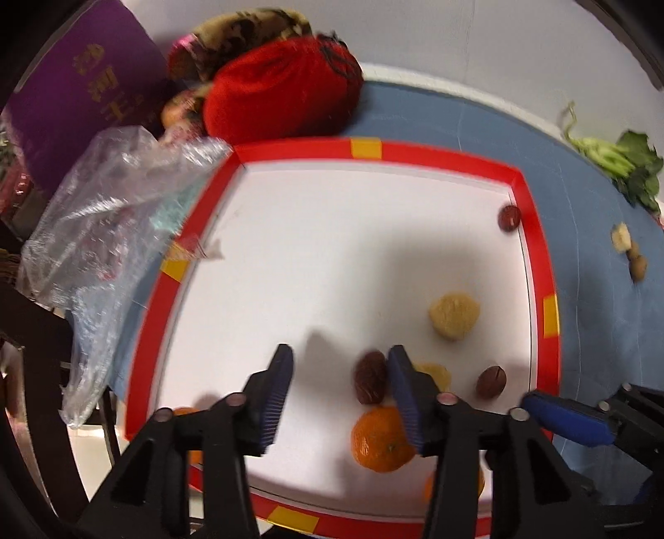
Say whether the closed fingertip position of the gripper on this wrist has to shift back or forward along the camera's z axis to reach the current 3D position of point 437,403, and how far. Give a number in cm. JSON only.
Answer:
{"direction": "back", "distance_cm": 5.7}

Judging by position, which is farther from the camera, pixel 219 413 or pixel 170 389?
pixel 170 389

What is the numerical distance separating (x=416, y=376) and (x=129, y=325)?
22.3 centimetres

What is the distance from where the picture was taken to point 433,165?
18.2cm

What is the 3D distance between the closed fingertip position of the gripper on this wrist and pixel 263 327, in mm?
51

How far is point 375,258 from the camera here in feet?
0.532

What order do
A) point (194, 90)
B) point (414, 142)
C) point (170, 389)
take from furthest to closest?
1. point (194, 90)
2. point (414, 142)
3. point (170, 389)

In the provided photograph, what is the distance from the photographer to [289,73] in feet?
0.524

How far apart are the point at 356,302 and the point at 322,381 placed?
0.050 m

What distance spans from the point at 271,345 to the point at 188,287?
8.4 centimetres

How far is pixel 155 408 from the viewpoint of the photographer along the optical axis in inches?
5.19

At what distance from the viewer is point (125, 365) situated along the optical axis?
0.152m

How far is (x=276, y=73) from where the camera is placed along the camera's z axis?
161 millimetres

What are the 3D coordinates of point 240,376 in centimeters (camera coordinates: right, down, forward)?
(-5.9, 5.6, 14.0)

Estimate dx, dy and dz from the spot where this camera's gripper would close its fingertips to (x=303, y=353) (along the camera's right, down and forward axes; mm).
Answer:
(-20, 5, 12)

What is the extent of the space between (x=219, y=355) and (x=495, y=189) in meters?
0.245

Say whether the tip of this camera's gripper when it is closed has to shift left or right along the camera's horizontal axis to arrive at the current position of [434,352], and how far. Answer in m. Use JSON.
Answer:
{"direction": "right", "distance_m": 0.055}

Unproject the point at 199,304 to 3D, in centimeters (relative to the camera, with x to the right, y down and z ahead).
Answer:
(-9.9, 1.4, 16.3)

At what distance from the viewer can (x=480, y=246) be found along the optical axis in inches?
6.22

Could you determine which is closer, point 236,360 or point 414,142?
point 236,360

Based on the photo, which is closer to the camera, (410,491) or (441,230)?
(410,491)

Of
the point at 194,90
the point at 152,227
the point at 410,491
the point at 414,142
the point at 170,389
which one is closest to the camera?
the point at 410,491

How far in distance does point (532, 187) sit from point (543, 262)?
104 millimetres

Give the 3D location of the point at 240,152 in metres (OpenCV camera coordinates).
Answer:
(-0.089, -0.122, 0.201)

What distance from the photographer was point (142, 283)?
0.175 m

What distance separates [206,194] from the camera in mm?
179

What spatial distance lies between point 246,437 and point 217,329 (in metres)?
0.105
